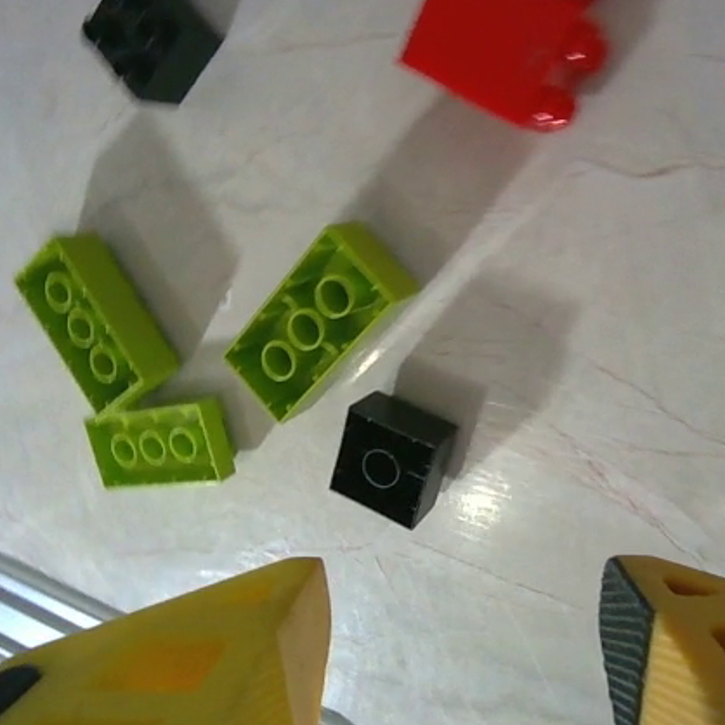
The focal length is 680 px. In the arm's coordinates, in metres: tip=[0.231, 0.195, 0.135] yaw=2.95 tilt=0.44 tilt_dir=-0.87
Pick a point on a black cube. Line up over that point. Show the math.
Black cube: pixel (394, 458)
Where the gripper would land: (604, 378)
Gap right in the picture ≈ -0.061 m
Gap up in the picture ≈ -0.025 m
Picture right, in the arm's axes = (cos(yaw), sin(yaw)) = (cos(2.95), sin(2.95)) = (-0.982, 0.190)
Picture up, in the arm's axes = (-sin(yaw), cos(yaw)) = (-0.190, -0.982)
Move = gap right × picture right + gap up × picture up = -0.061 × (-0.982, 0.190) + (-0.025) × (-0.190, -0.982) = (0.065, 0.013) m
New position = tip + move = (0.231, 0.195) + (0.065, 0.013) = (0.296, 0.208) m
Length of the move = √(0.065² + 0.013²) = 0.066 m
Lined up before moving (within 0.02 m)? 0.066 ≥ 0.02, so no
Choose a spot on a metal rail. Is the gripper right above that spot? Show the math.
Metal rail: pixel (16, 606)
Where the gripper would land: (604, 378)
Gap right in the picture ≈ -0.297 m
Gap up in the picture ≈ -0.145 m
Picture right, in the arm's axes = (cos(yaw), sin(yaw)) = (cos(2.95), sin(2.95)) = (-0.982, 0.190)
Picture up, in the arm's axes = (-sin(yaw), cos(yaw)) = (-0.190, -0.982)
Move = gap right × picture right + gap up × picture up = -0.297 × (-0.982, 0.190) + (-0.145) × (-0.190, -0.982) = (0.319, 0.086) m
New position = tip + move = (0.231, 0.195) + (0.319, 0.086) = (0.550, 0.281) m
Length of the move = √(0.319² + 0.086²) = 0.330 m
Lined up (within 0.02 m)? 0.330 ≥ 0.02, so no
